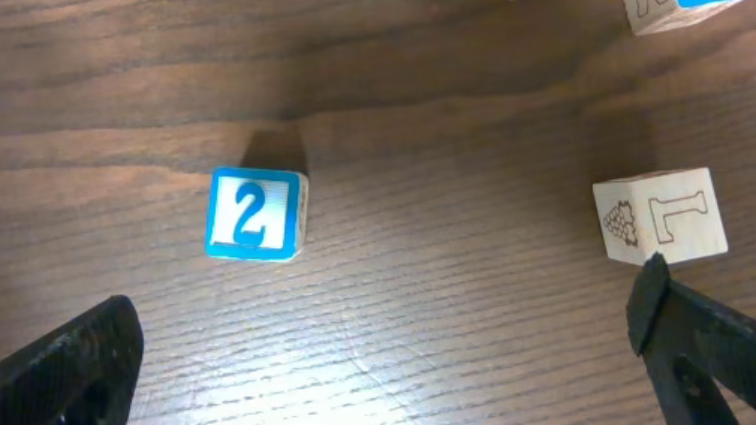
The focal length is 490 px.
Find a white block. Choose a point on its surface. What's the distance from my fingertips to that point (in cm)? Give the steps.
Where the fingertips would meet: at (374, 332), depth: about 9.5 cm
White block: at (657, 208), depth: about 16.9 cm
Ahead = object depth - fingertip depth = 16.9 - 9.5 = 7.4 cm
Right of the fingertips: about 9.9 cm
Down from the fingertips: about -1.6 cm
Distance = sqrt(ahead^2 + right^2 + down^2) = sqrt(7.4^2 + 9.9^2 + (-1.6)^2) = 12.5 cm
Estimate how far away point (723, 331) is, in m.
0.071
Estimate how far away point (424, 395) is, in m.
0.188
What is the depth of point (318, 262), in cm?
19.2
